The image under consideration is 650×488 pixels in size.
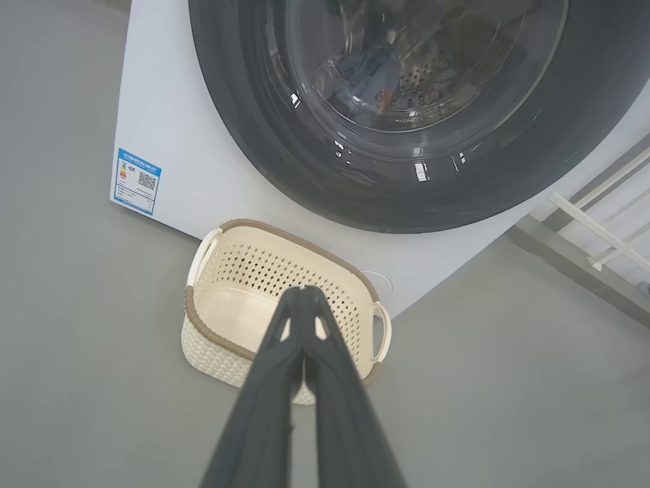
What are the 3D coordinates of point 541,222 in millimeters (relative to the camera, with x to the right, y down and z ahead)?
(1015, -100, 1570)

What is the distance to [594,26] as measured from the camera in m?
0.31

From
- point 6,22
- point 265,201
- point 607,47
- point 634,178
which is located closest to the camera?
point 607,47

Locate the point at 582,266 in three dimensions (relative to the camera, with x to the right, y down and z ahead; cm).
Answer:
(111.9, 9.6, 145.2)

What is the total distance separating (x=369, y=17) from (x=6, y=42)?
2.694ft

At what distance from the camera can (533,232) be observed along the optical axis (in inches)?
55.07

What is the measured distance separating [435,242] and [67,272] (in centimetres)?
55.2

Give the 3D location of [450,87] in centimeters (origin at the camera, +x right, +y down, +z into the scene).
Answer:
(15.2, -18.9, 39.7)

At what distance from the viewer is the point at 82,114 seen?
2.107 ft

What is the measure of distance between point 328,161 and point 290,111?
0.252 ft

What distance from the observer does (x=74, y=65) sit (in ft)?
2.35

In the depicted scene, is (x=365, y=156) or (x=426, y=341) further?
(x=426, y=341)

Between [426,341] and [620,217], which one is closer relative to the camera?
[426,341]

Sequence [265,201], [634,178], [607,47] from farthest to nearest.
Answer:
[634,178], [265,201], [607,47]

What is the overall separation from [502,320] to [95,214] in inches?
40.02

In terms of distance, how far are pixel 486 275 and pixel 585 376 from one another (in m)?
0.39

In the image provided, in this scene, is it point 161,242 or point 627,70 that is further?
point 161,242

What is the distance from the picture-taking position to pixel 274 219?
1.737 feet

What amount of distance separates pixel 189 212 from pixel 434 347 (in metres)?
0.58

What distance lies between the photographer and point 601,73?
0.33 m

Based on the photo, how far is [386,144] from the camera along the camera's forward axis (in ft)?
1.48

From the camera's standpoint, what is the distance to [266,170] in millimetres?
429

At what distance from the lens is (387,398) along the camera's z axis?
23.19 inches
